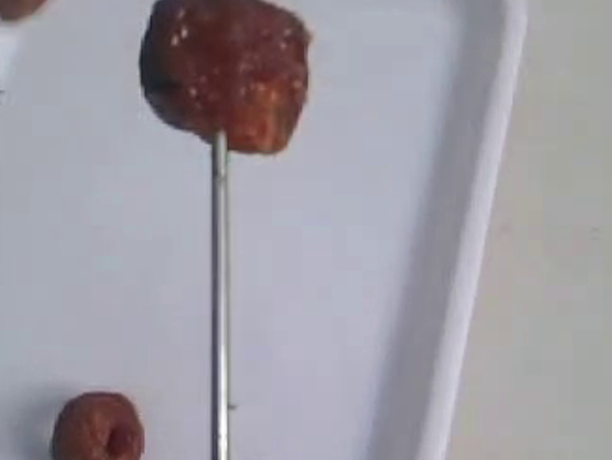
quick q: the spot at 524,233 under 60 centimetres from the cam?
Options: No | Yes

Yes

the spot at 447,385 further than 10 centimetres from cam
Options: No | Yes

Yes

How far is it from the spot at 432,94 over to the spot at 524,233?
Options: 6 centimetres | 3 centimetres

6 centimetres

